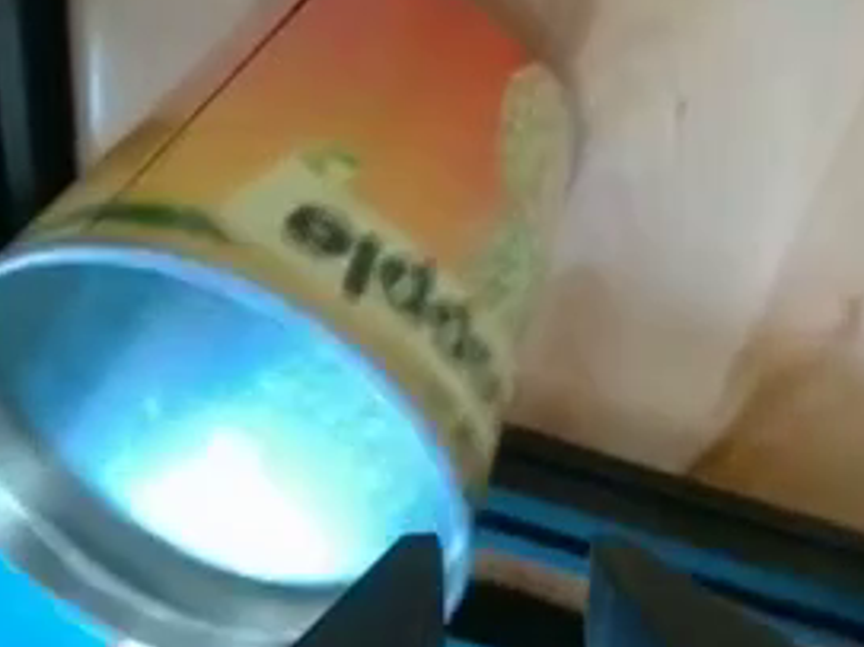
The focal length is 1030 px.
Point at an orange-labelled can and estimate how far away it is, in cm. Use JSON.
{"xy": [278, 250], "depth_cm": 10.4}
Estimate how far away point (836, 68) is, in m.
0.167
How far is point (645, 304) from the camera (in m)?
0.205
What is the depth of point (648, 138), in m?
0.182
